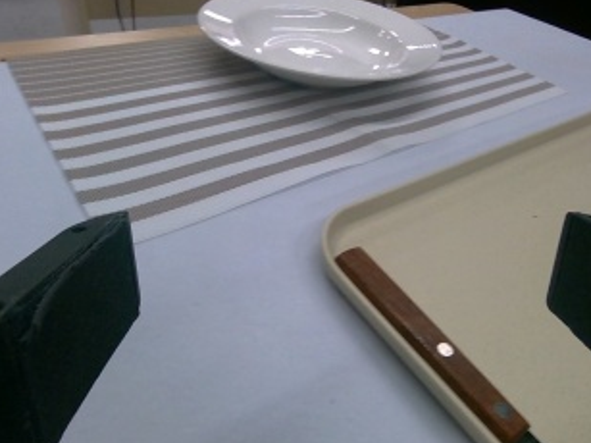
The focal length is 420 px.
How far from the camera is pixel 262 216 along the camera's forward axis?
8.99 inches

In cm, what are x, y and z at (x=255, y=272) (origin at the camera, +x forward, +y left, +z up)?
(19.9, 1.9, -2.4)

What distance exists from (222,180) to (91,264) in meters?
0.18

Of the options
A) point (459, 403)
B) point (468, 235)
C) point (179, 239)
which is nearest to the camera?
point (459, 403)

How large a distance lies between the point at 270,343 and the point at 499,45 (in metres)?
0.50

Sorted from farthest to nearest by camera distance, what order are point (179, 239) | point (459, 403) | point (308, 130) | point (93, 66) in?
point (93, 66) → point (308, 130) → point (179, 239) → point (459, 403)

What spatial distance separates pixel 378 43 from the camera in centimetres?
40.1

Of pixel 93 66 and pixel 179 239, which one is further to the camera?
pixel 93 66

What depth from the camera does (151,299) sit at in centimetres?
18.2

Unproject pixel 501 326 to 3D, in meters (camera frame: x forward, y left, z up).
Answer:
(0.190, -0.094, -0.048)

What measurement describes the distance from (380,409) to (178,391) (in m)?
0.07

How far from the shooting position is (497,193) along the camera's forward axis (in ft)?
0.87

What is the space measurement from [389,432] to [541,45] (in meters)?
0.56

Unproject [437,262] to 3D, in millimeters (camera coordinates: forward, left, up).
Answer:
(213, -73, -21)

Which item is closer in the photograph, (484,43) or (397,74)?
(397,74)

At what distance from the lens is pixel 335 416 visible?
0.15 metres

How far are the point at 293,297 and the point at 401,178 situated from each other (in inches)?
4.87

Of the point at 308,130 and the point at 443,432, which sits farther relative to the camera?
the point at 308,130

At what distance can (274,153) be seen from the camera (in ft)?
0.90

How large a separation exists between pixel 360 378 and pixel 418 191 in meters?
0.12

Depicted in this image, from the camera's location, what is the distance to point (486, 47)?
0.49 m

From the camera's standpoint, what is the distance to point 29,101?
0.939ft

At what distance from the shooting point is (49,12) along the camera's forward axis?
2306mm
